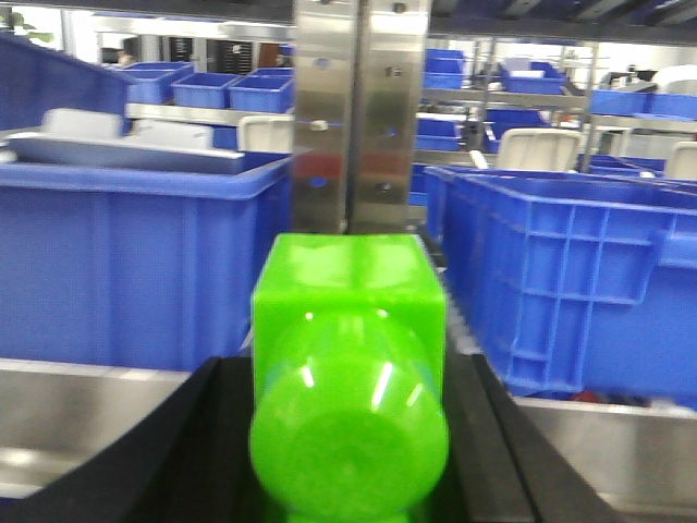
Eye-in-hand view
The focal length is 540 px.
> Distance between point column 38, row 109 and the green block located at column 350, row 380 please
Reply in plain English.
Straight line: 33.4 in.
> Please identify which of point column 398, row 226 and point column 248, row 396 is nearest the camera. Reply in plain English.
I'd say point column 248, row 396.
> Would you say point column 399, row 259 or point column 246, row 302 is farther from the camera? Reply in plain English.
point column 246, row 302
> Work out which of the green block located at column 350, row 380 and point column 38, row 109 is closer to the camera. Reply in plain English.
That would be the green block located at column 350, row 380.
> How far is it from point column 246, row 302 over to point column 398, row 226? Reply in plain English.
Around 5.5 in.
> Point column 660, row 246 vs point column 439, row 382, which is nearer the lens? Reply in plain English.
It looks like point column 439, row 382 is nearer.
